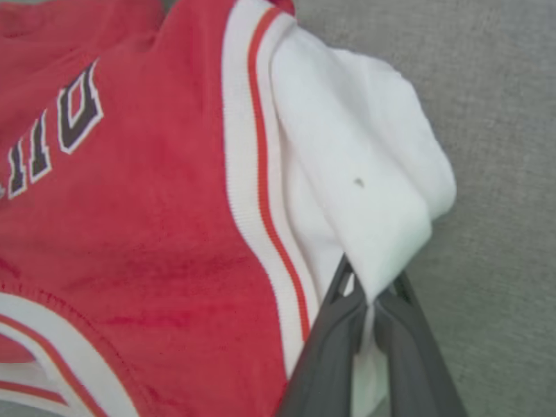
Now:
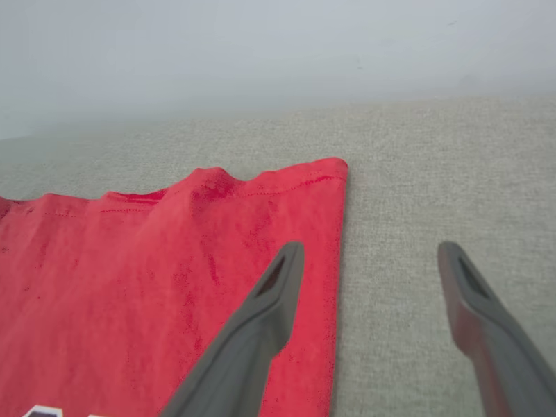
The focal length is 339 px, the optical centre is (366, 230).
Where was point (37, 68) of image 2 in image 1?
out of view
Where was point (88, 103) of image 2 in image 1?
out of view
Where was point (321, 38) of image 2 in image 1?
out of view
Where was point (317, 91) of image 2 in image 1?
out of view
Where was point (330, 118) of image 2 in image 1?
out of view
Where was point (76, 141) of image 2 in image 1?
out of view
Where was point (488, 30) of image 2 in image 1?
out of view
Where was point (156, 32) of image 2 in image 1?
out of view
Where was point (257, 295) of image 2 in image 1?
on the gripper
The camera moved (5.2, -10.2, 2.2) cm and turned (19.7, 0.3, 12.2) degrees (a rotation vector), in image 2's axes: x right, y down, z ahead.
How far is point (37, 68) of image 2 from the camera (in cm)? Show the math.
Same point in image 1: out of view, so can't triangulate
Depth ≈ 43.7 cm
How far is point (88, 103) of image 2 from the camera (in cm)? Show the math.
Same point in image 1: out of view, so can't triangulate
Depth ≈ 48.1 cm
